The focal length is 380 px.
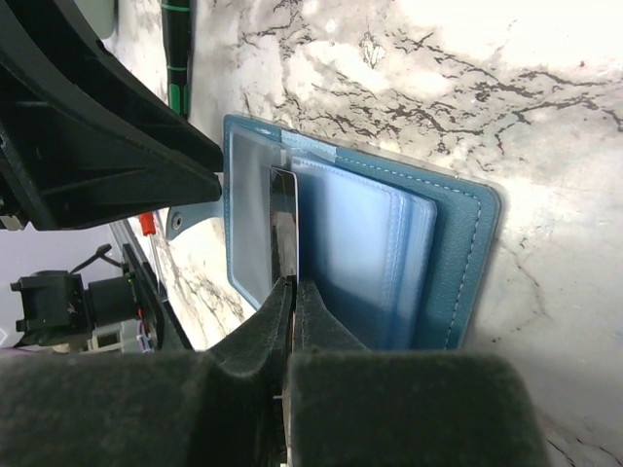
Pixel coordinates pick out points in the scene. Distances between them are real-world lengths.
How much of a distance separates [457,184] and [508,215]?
0.015m

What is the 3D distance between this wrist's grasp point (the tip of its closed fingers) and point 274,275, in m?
0.031

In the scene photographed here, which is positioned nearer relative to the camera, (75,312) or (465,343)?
(465,343)

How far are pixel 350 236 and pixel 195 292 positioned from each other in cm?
23.4

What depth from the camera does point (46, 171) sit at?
16.8cm

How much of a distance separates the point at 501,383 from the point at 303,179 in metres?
0.125

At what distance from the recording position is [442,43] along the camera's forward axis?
9.9cm

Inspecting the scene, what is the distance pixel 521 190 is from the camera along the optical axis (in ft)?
0.290

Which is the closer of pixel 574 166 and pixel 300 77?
pixel 574 166

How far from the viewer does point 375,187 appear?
0.118m

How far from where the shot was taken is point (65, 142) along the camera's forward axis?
165 mm

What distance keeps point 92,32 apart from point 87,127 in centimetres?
6.0

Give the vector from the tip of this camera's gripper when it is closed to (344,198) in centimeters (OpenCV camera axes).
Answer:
(1.6, -3.2, -1.8)

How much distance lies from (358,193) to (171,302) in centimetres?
33.9

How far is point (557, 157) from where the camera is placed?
0.266ft

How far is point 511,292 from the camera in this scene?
0.309ft

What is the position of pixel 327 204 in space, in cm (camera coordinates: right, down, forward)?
(0.5, -1.1, 13.9)

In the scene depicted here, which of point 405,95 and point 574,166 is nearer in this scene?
point 574,166

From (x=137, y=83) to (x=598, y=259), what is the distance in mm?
209

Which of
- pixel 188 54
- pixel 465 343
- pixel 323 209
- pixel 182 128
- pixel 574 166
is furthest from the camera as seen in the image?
pixel 188 54

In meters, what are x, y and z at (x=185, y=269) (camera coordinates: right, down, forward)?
(-0.115, 0.029, 0.340)

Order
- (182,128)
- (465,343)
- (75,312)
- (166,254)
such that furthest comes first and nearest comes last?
1. (75,312)
2. (166,254)
3. (182,128)
4. (465,343)

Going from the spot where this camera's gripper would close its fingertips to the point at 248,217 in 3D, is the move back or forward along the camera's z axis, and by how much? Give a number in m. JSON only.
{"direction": "forward", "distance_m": 0.048}

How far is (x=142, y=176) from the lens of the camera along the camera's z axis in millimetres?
185

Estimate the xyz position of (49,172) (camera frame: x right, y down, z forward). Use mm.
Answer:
(-119, -28, 169)

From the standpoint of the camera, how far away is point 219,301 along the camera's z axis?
278mm

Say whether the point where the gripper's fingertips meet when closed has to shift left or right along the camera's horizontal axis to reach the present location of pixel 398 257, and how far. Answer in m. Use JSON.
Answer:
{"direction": "right", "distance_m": 0.031}
